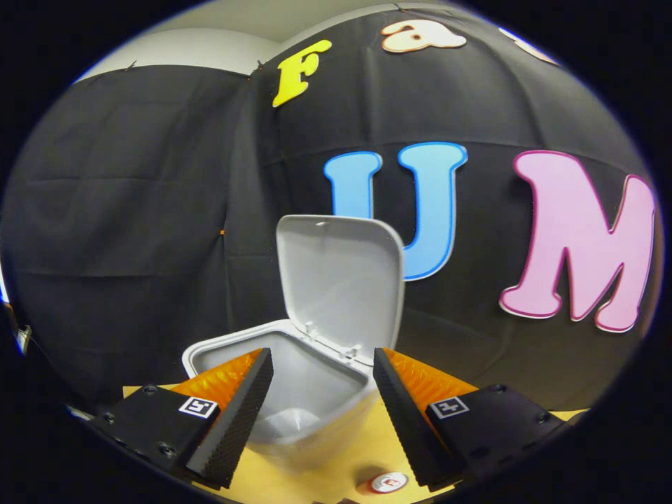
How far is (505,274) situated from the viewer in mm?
280

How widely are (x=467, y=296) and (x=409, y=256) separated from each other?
13.8cm

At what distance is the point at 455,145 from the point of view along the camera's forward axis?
0.299 m

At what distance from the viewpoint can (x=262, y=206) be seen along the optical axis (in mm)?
629

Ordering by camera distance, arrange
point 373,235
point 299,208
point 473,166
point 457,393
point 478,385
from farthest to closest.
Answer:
point 299,208 → point 478,385 → point 473,166 → point 373,235 → point 457,393

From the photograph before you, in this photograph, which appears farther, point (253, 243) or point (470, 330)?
point (253, 243)

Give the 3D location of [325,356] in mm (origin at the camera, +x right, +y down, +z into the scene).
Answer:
(-12, 155, 263)

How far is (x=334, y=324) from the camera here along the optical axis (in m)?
0.258

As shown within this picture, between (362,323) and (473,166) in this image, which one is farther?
(473,166)

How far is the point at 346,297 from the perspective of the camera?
23.7cm

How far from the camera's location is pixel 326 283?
256 millimetres

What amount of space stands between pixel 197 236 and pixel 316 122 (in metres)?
0.605

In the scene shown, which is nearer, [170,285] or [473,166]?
[473,166]

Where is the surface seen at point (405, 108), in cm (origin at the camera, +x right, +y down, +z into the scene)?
(14.4, -32.0, 34.2)

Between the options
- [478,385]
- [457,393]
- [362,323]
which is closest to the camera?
[457,393]

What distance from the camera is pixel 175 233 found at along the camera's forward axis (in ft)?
2.199

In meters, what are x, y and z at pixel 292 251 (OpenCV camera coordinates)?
(-0.055, -0.001, 0.285)

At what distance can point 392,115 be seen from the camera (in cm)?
36.8

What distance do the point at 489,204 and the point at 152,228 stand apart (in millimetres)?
959

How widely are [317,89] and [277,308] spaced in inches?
28.80

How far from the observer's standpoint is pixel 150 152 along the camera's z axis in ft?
1.752

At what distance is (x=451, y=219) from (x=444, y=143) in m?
0.152

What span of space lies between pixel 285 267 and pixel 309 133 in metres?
0.429
